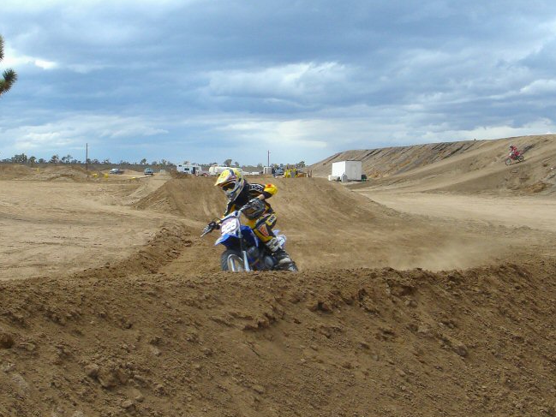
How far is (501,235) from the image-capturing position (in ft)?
77.3

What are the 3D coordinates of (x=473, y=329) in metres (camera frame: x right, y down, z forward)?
(2.48, 1.53, 8.94)

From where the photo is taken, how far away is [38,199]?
32.2 m

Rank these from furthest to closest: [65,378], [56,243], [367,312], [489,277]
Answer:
[56,243] > [489,277] > [367,312] > [65,378]

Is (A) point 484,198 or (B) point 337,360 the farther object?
(A) point 484,198

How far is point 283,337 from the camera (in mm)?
7285

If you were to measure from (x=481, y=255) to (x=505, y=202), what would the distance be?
92.9 feet

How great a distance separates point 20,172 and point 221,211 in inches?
1463

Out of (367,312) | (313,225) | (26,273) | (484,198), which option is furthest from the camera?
(484,198)

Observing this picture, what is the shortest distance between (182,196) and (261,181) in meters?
14.4

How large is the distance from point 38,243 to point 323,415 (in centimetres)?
1236

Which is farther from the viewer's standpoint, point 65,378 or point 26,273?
point 26,273

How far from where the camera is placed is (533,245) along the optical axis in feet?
65.2

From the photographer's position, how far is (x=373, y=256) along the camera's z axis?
1884cm

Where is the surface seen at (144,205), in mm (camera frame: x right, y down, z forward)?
(-5840, -149, 29540)

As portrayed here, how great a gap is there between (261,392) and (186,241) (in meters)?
14.6

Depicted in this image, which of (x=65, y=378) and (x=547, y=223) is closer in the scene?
(x=65, y=378)

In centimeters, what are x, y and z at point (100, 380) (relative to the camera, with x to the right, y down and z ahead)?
(-147, 142, 567)

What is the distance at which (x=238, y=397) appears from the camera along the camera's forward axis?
6.24 metres

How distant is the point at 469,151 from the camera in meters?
79.3

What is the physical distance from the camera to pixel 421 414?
706 cm

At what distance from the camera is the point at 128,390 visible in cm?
575

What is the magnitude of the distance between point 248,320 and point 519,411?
321cm
